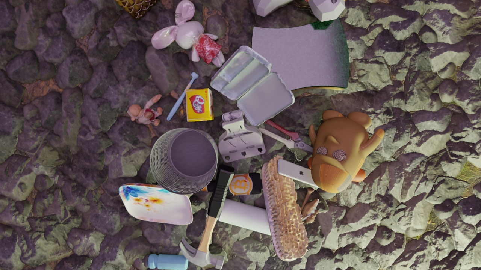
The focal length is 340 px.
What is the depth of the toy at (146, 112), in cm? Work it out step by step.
Edge pixels: (127, 111), (163, 111)
True size parallel to the image plane ≈ 9.9 cm
Size in the image = 163 - 127 = 36 px
Depth = focal length * true size / size in the image = 340 * 9.9 / 36 = 93.5 cm
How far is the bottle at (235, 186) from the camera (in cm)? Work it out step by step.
Edge pixels: (201, 190), (262, 185)
True size parallel to the image plane ≈ 16.9 cm
Size in the image = sqrt((262 - 201)^2 + (190 - 185)^2) = 61 px
Depth = focal length * true size / size in the image = 340 * 16.9 / 61 = 94.2 cm
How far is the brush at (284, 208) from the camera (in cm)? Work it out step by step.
Edge pixels: (270, 159), (294, 260)
True size parallel to the image plane ≈ 27.4 cm
Size in the image = sqrt((294 - 270)^2 + (260 - 159)^2) = 104 px
Depth = focal length * true size / size in the image = 340 * 27.4 / 104 = 89.6 cm
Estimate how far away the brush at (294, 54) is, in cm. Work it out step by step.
Edge pixels: (251, 48), (348, 48)
True size parallel to the image plane ≈ 25.9 cm
Size in the image = 348 - 251 = 97 px
Depth = focal length * true size / size in the image = 340 * 25.9 / 97 = 90.8 cm
